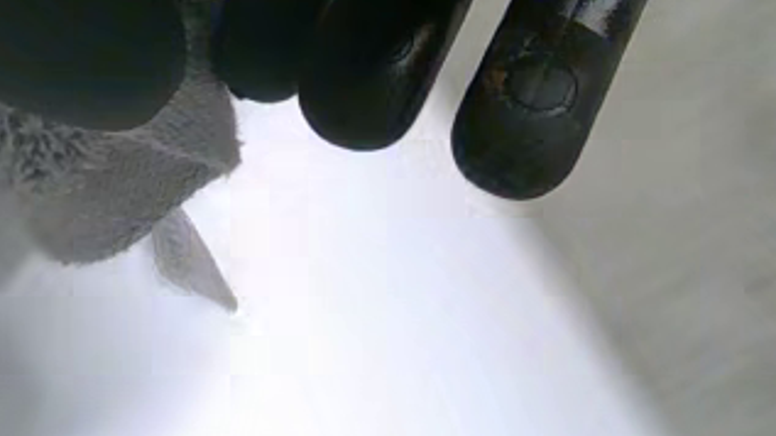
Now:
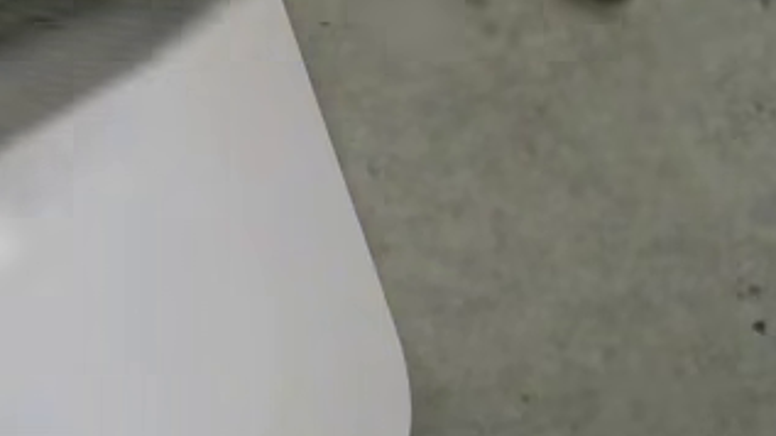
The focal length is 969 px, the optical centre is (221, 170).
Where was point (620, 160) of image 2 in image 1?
out of view
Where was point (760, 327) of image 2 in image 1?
out of view
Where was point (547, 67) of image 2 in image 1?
[731, 384]
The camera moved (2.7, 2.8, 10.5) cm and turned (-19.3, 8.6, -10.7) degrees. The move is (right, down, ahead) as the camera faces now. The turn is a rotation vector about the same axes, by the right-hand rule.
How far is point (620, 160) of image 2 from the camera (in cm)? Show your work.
Same point in image 1: out of view, so can't triangulate
Estimated depth ~ 55.1 cm
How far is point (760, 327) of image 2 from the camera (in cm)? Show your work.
Same point in image 1: out of view, so can't triangulate
Estimated depth ~ 55.9 cm
